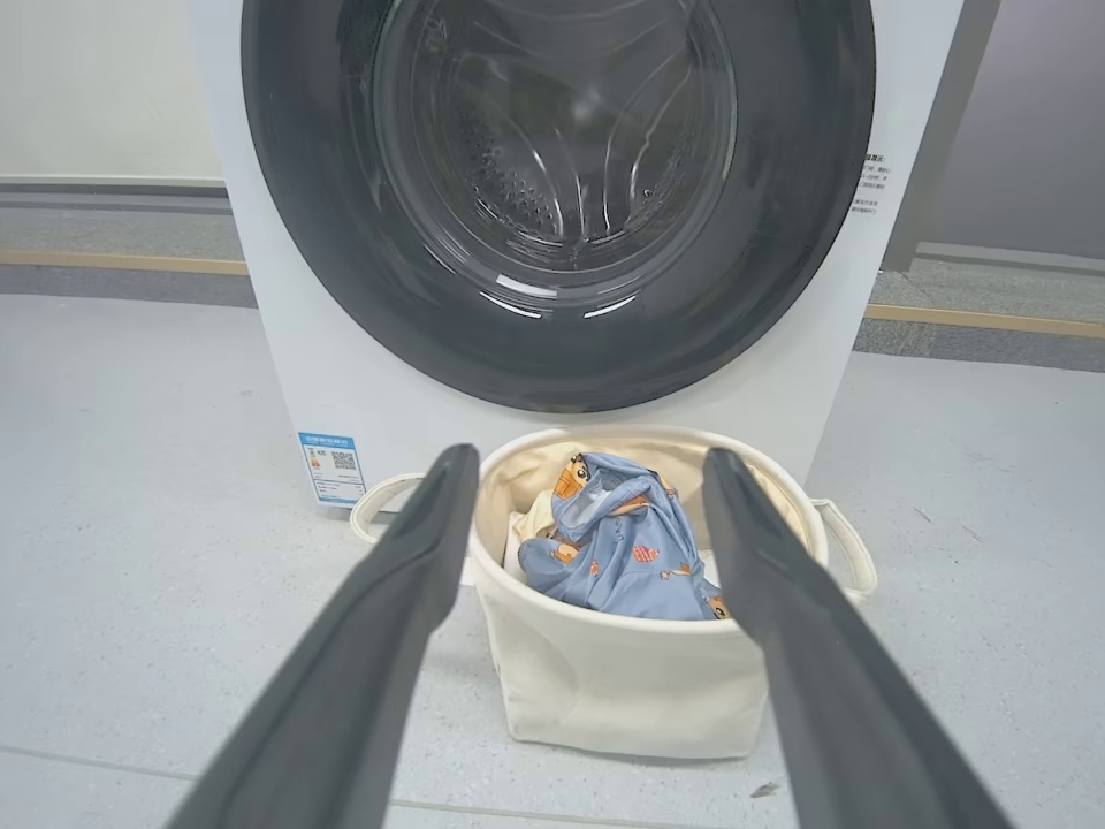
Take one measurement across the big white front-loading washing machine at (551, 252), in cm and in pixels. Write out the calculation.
Physical span ≈ 59.8 cm
Opposite edges: (245, 252), (883, 252)
Span in pixels = 883 - 245 = 638 px
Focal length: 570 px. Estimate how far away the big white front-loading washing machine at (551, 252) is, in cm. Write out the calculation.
Distance = focal length * physical span / span in pixels = 570 * 59.8 / 638 = 53.4 cm
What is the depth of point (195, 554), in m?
0.708
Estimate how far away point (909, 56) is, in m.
0.418
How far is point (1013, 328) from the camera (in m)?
1.227
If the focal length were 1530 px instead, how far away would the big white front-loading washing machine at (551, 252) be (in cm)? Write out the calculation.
Distance = focal length * physical span / span in pixels = 1530 * 59.8 / 638 = 143.4 cm
